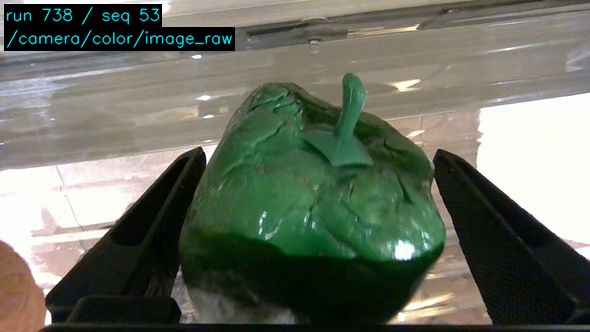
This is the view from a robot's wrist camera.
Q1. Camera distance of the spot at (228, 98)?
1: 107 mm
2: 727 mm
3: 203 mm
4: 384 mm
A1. 3

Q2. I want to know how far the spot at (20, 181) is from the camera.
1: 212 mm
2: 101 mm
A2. 1

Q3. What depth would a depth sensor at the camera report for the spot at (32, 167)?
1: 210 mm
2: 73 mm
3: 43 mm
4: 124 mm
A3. 1

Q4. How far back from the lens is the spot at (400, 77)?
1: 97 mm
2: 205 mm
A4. 2

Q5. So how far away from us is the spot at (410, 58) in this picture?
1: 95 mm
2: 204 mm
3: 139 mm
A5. 2

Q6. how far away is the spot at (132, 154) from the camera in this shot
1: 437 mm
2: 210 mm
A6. 2

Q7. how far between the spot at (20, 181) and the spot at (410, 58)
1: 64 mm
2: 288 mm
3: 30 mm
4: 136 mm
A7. 2

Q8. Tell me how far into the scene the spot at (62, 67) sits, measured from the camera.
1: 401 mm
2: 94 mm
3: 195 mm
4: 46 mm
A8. 3

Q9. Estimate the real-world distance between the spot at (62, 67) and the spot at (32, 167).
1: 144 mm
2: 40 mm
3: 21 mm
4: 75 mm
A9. 4

